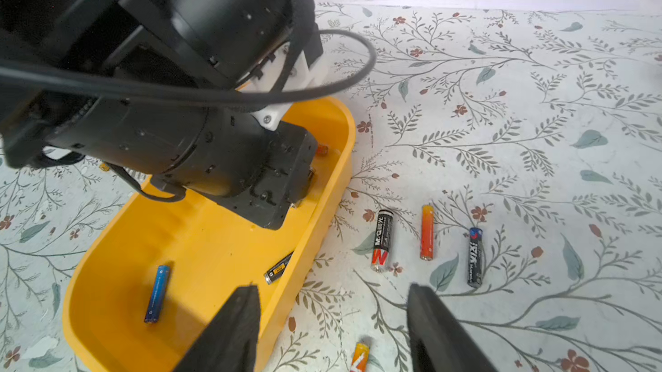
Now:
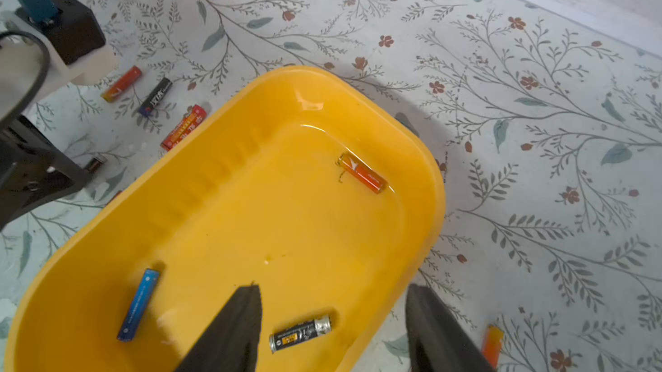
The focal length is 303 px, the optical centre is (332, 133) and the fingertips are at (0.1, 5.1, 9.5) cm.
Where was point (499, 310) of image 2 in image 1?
[429, 197]
